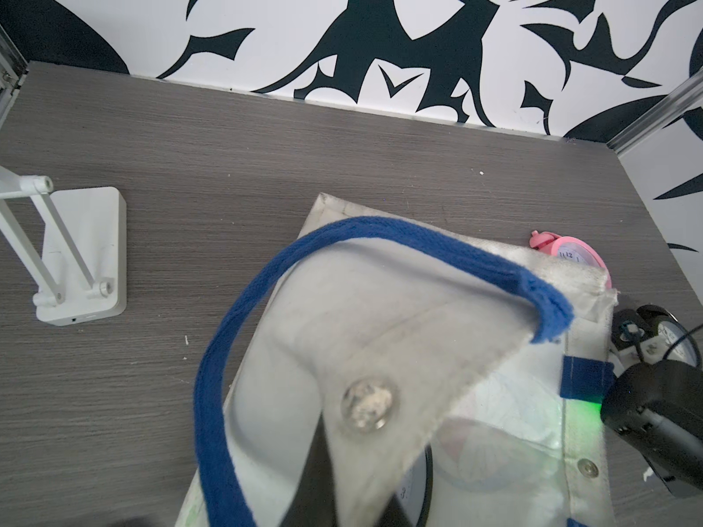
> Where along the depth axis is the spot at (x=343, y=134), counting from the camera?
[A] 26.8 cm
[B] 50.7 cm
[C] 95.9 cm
B
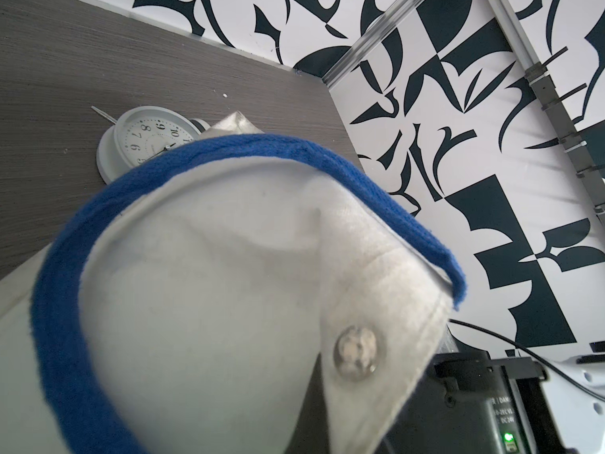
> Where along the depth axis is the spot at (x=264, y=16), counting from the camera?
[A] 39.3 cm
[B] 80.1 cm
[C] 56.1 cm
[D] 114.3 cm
C
